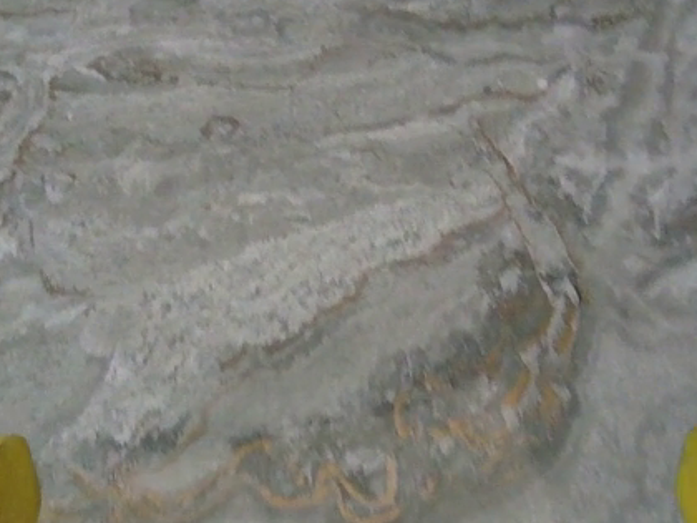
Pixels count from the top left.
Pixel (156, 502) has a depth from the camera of 7.2 inches.
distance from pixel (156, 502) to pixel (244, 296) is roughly 2.6 inches
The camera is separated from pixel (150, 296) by 8.4 inches.
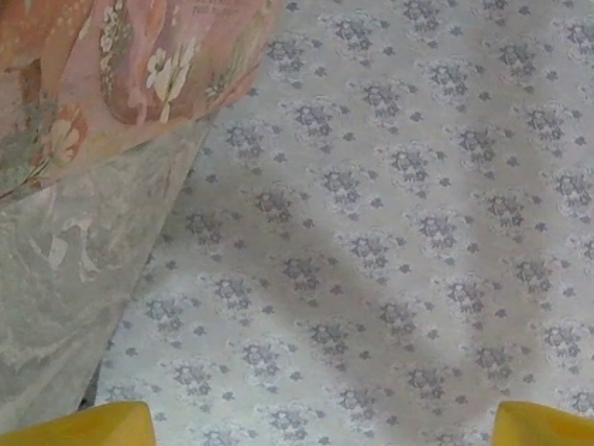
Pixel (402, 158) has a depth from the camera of 26.6 inches.
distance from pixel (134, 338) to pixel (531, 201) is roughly 20.2 inches
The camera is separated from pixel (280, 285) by 26.7 inches.
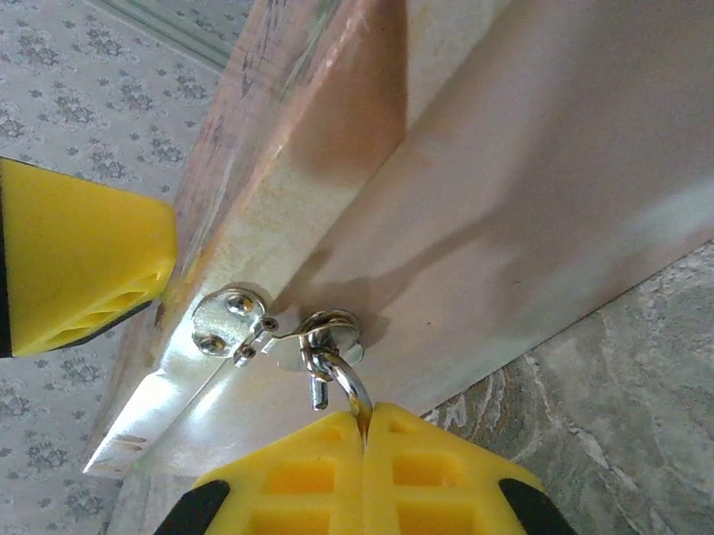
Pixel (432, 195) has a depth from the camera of 2.8 inches.
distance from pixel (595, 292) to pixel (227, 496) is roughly 3.4 inches
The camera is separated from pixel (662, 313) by 3.6 inches.
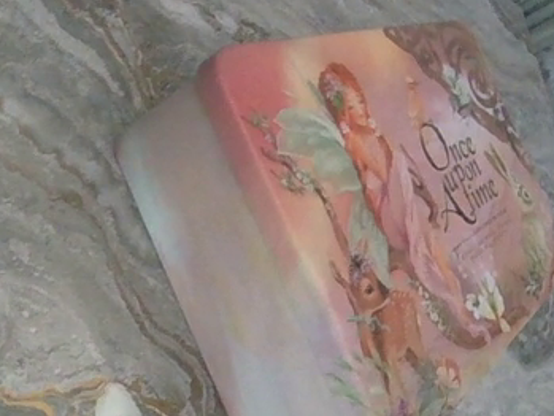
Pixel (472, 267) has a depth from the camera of 12.7 inches.
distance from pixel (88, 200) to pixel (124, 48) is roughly 3.5 inches
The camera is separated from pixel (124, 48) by 12.6 inches.
